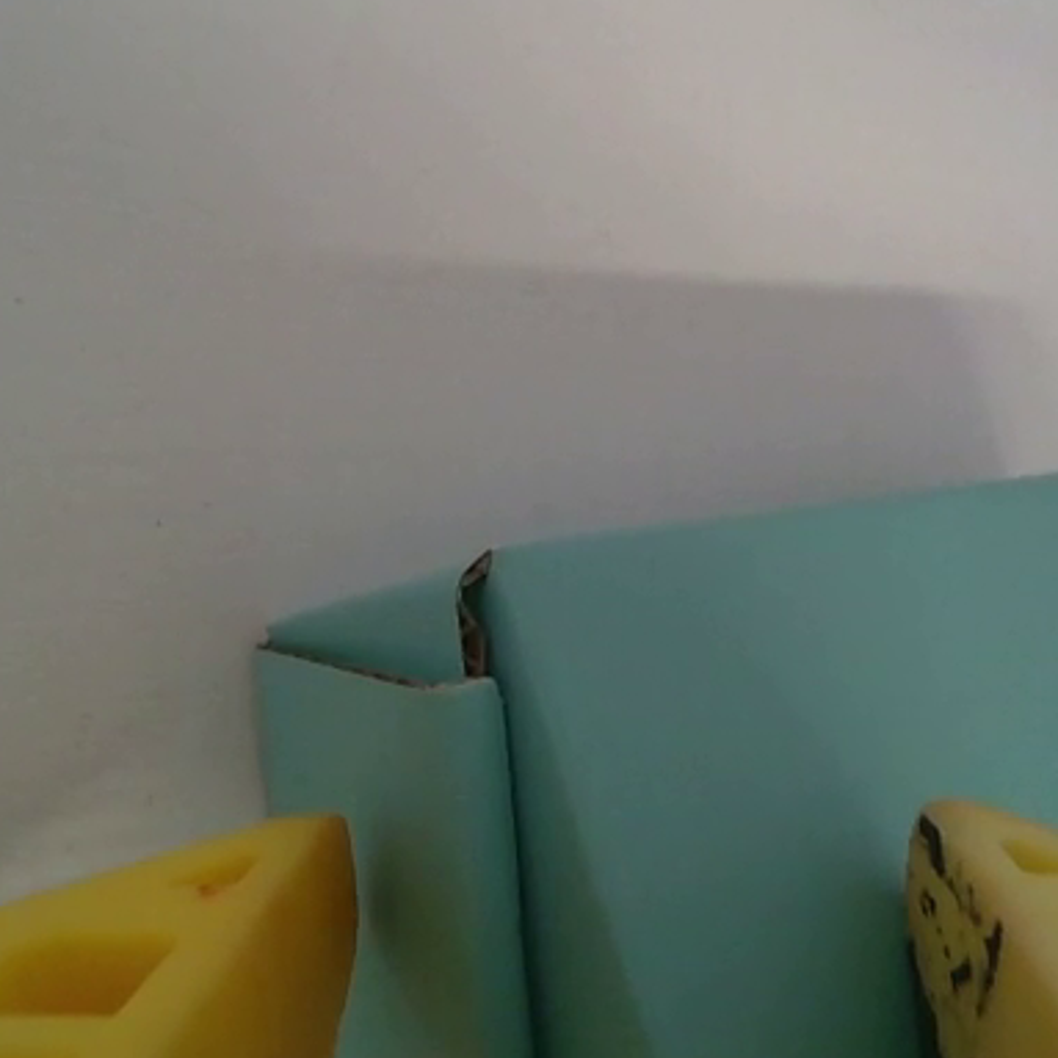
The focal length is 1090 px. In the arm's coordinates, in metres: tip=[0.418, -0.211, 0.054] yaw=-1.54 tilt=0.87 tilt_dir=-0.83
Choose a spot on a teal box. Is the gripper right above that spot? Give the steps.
Teal box: at (642, 769)
Spot straight below the gripper: (634, 865)
Offset right in the image ~ -0.006 m
Offset up in the image ~ 0.010 m
Image right, in the arm's axes = (cos(yaw), sin(yaw)) = (cos(-1.54), sin(-1.54)) = (0.031, -1.000)
Image up, in the arm's axes = (-sin(yaw), cos(yaw)) = (1.000, 0.031)
Move = offset right * image right + offset up * image up = -0.006 * (0.031, -1.000) + 0.010 * (1.000, 0.031) = (0.010, 0.006) m
Goal = tip + move = (0.418, -0.211) + (0.010, 0.006) = (0.428, -0.205) m
Distance to move = sqrt(0.010**2 + 0.006**2) = 0.012 m
Lined up (within 0.02 m)? 0.012 < 0.02, so yes
